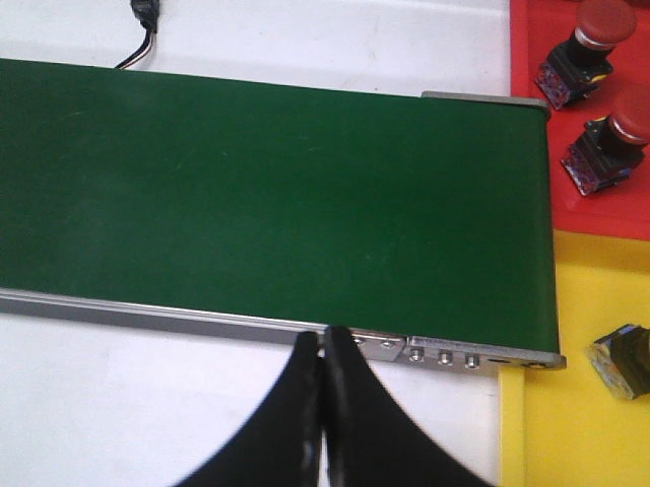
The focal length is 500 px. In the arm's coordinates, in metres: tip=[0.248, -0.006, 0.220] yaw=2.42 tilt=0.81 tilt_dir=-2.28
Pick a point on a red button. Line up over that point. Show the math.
Red button: at (607, 20)
Going straight down, the gripper lands at: (339, 422)
Error right in the picture ≈ 0.181 m
Error up in the picture ≈ 0.241 m
Picture right, in the arm's axes = (cos(yaw), sin(yaw)) = (cos(2.42), sin(2.42)) = (-0.751, 0.661)
Picture up, in the arm's axes = (-sin(yaw), cos(yaw)) = (-0.661, -0.751)
Move = error right × picture right + error up × picture up = 0.181 × (-0.751, 0.661) + 0.241 × (-0.661, -0.751) = (-0.295, -0.061) m
New position = tip + move = (0.248, -0.006) + (-0.295, -0.061) = (-0.047, -0.067) m
Distance to move = √((-0.295)² + (-0.061)²) = 0.301 m
Lined up already (within 0.02 m)? 0.301 ≥ 0.02, so no
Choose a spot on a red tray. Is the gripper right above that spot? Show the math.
Red tray: at (614, 212)
Going straight down, the gripper lands at: (339, 422)
Error right in the picture ≈ 0.196 m
Error up in the picture ≈ 0.142 m
Picture right, in the arm's axes = (cos(yaw), sin(yaw)) = (cos(2.42), sin(2.42)) = (-0.751, 0.661)
Picture up, in the arm's axes = (-sin(yaw), cos(yaw)) = (-0.661, -0.751)
Move = error right × picture right + error up × picture up = 0.196 × (-0.751, 0.661) + 0.142 × (-0.661, -0.751) = (-0.241, 0.023) m
New position = tip + move = (0.248, -0.006) + (-0.241, 0.023) = (0.007, 0.017) m
Distance to move = √((-0.241)² + 0.023²) = 0.242 m
Lined up (within 0.02 m)? 0.242 ≥ 0.02, so no
